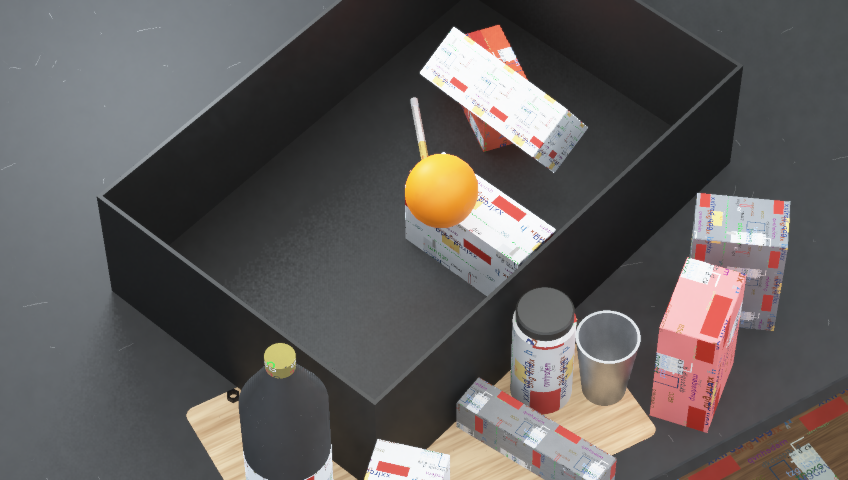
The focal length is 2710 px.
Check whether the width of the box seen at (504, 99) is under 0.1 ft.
no
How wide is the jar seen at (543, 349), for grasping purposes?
0.2 ft or so.
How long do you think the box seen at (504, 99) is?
close to 0.6 ft
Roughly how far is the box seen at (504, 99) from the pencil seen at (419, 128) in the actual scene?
My estimate is 0.6 ft.
